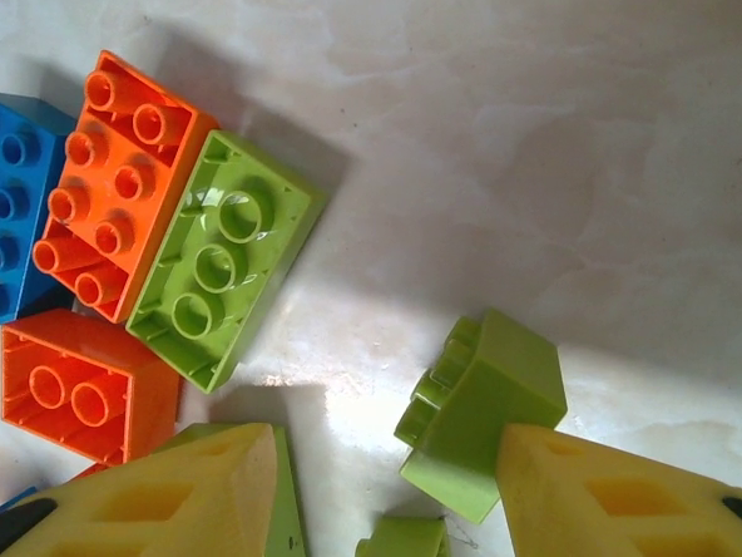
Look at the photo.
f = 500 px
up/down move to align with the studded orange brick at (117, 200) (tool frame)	32 mm up
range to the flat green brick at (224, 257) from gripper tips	68 mm
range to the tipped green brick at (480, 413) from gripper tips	19 mm
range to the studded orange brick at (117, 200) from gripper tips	92 mm
